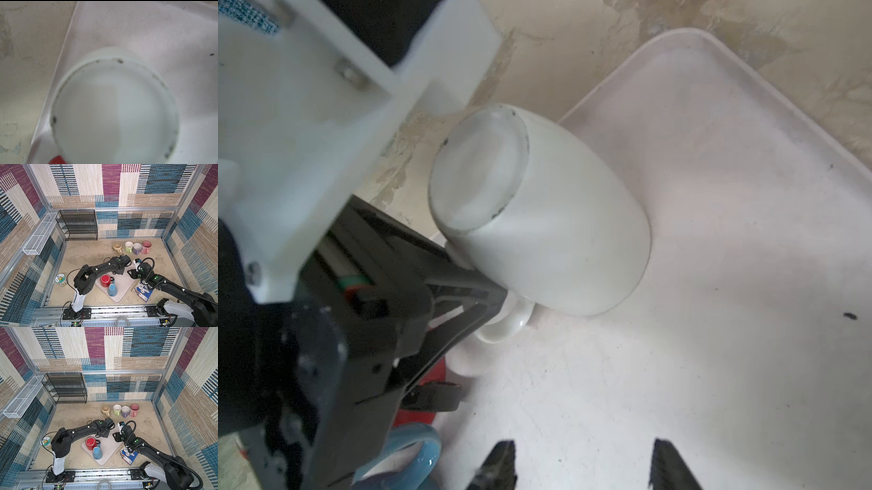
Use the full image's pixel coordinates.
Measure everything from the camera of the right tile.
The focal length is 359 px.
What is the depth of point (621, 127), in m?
0.244
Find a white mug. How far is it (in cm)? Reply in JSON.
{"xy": [543, 219], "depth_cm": 14.3}
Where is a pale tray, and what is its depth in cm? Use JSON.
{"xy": [796, 279], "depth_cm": 17.1}
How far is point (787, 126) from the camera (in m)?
0.191
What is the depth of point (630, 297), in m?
0.207
